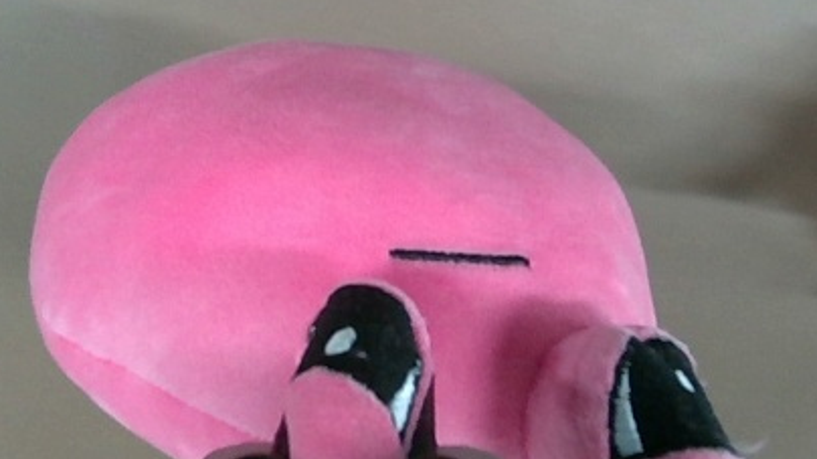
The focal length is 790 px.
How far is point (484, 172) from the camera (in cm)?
20.5
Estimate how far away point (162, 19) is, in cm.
43.7
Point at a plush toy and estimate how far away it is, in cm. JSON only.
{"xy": [296, 235], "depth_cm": 19.6}
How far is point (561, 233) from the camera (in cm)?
20.3
